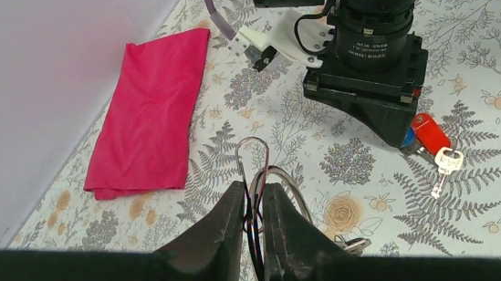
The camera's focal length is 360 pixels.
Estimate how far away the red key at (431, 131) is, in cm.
34.6
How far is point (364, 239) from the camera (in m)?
0.37
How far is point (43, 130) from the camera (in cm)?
67.3
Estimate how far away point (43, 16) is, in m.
0.59
